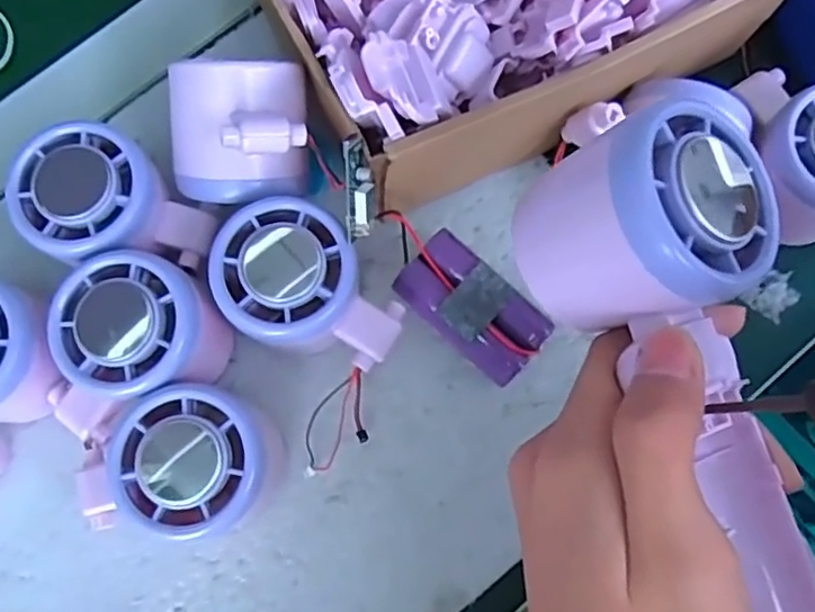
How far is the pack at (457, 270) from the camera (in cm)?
30.7
